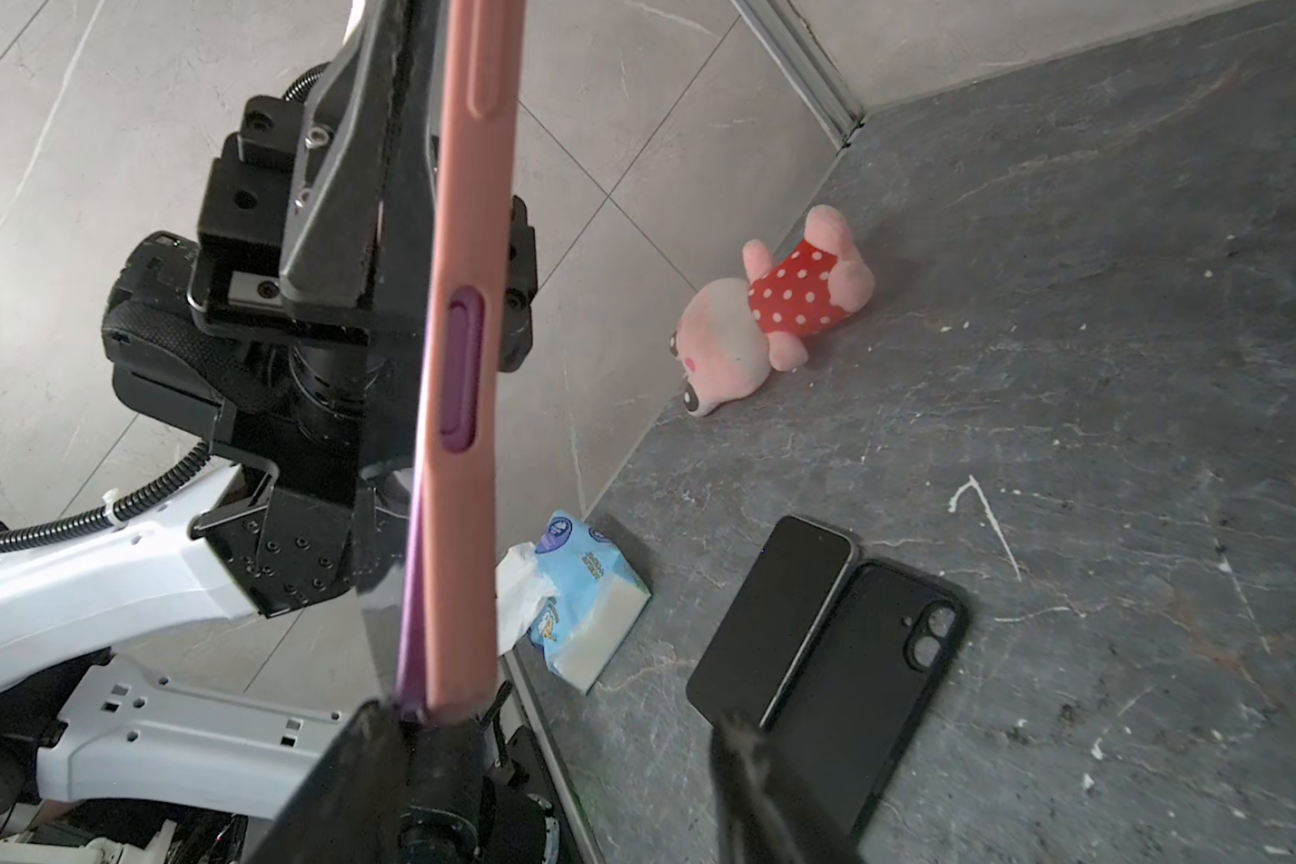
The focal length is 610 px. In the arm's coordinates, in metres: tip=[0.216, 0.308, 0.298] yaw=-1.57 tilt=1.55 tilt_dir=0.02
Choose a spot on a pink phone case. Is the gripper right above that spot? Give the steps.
Pink phone case: pixel (442, 471)
Going straight down, the gripper lands at: (563, 727)
Offset right in the picture ≈ 0.016 m, after correcting for the viewing angle (in raw pixels, the point is left of the landing spot)
Offset up in the picture ≈ 0.007 m
Picture right, in the arm's axes = (cos(yaw), sin(yaw)) = (cos(-1.57), sin(-1.57)) = (0.001, -1.000)
Picture up, in the arm's axes = (-sin(yaw), cos(yaw)) = (1.000, 0.001)
Move = offset right × picture right + offset up × picture up = 0.016 × (0.001, -1.000) + 0.007 × (1.000, 0.001) = (0.007, -0.016) m
Goal = tip + move = (0.216, 0.308) + (0.007, -0.016) = (0.223, 0.292) m
Length of the move = √(0.007² + (-0.016)²) = 0.017 m
Lined up (within 0.02 m)? 0.017 < 0.02, so yes
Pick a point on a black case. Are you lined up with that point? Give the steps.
Black case: pixel (855, 702)
Going straight down, the gripper lands at: (563, 727)
Offset right in the picture ≈ -0.044 m, after correcting for the viewing angle (in raw pixels, the point is right of the landing spot)
Offset up in the picture ≈ 0.167 m
Picture right, in the arm's axes = (cos(yaw), sin(yaw)) = (cos(-1.57), sin(-1.57)) = (0.001, -1.000)
Picture up, in the arm's axes = (-sin(yaw), cos(yaw)) = (1.000, 0.001)
Move = offset right × picture right + offset up × picture up = -0.044 × (0.001, -1.000) + 0.167 × (1.000, 0.001) = (0.167, 0.044) m
Goal = tip + move = (0.216, 0.308) + (0.167, 0.044) = (0.383, 0.352) m
Length of the move = √(0.167² + 0.044²) = 0.173 m
Lined up (within 0.02 m)? 0.173 ≥ 0.02, so no
